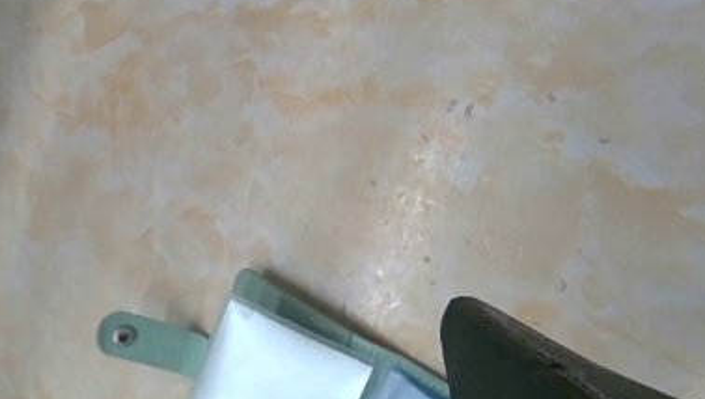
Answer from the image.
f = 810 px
- Say the depth of pixel column 181, row 263. Give it in inches.
- The depth is 14.2 in.
- What's the distance from my viewpoint to pixel column 580, row 45 (inches)?
- 10.7 in, roughly.
- For the log: distance between pixel column 129, row 43 and pixel column 467, row 62 (inches)?
- Roughly 7.1 in in a straight line.
- From this vantage point, how far off is pixel column 476, row 97 (inches)?
- 11.4 in from the camera.
- Is pixel column 467, row 62 more in the foreground than pixel column 62, row 82?
- yep
